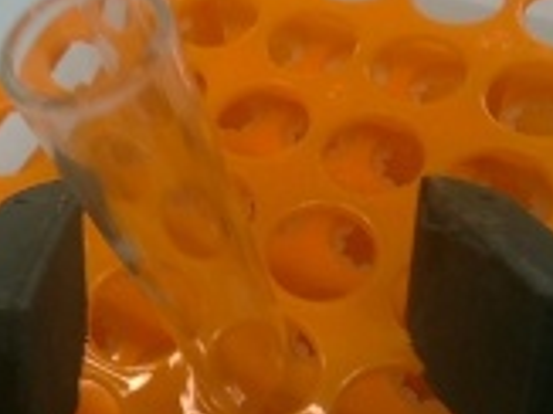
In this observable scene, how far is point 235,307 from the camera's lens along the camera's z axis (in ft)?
0.307

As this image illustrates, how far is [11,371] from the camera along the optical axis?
0.069m

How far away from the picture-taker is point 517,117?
0.146 m

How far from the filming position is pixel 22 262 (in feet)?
0.254

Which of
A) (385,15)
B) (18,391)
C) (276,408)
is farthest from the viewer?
(385,15)

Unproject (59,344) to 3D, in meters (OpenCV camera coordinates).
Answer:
(-0.025, 0.016, 0.082)

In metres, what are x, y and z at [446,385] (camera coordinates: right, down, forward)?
(0.021, 0.022, 0.092)

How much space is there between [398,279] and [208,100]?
0.175 feet

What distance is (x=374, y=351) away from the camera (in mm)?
115

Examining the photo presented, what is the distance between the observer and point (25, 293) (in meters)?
0.071

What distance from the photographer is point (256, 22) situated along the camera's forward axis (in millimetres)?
159

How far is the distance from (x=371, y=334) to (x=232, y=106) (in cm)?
5.5

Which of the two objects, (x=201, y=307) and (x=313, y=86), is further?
(x=313, y=86)

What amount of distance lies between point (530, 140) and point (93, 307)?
8.1cm

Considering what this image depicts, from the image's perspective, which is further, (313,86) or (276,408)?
(313,86)

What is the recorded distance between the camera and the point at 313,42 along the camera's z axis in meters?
0.159
